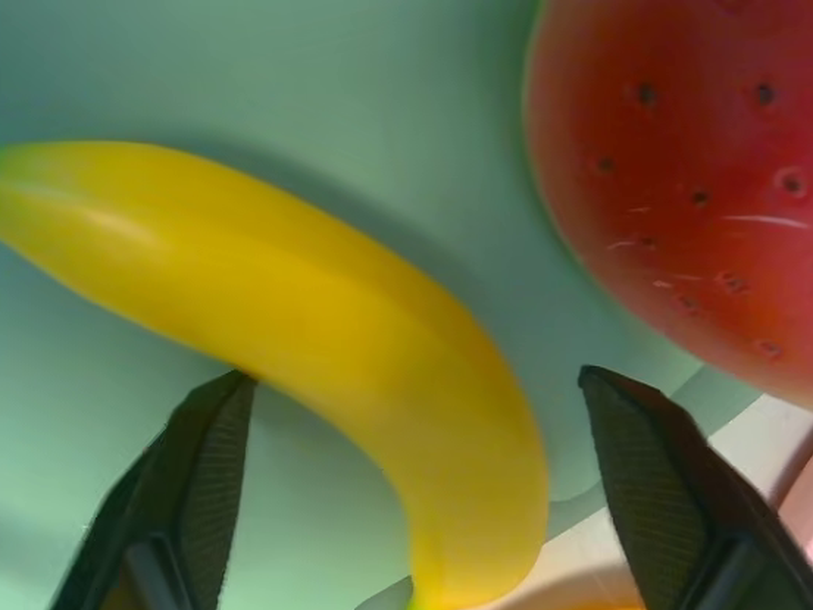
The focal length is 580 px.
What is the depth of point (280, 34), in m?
0.106
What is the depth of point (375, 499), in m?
0.153
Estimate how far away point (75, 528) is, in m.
0.141
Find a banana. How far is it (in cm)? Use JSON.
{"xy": [335, 354], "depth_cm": 11.7}
